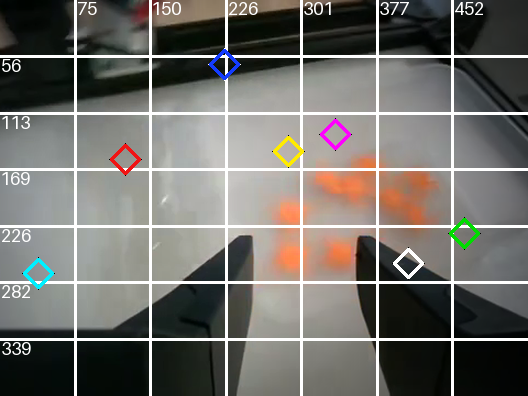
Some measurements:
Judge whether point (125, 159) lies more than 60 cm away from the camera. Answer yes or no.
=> no
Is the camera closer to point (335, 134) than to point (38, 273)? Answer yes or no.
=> no
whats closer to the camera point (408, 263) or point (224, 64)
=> point (408, 263)
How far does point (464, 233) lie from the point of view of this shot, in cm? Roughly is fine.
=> 25
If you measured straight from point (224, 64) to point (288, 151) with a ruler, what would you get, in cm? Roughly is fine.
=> 11
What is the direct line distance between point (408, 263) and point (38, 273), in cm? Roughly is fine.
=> 23
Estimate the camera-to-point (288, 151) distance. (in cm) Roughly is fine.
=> 29
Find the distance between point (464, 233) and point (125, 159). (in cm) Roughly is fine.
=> 26
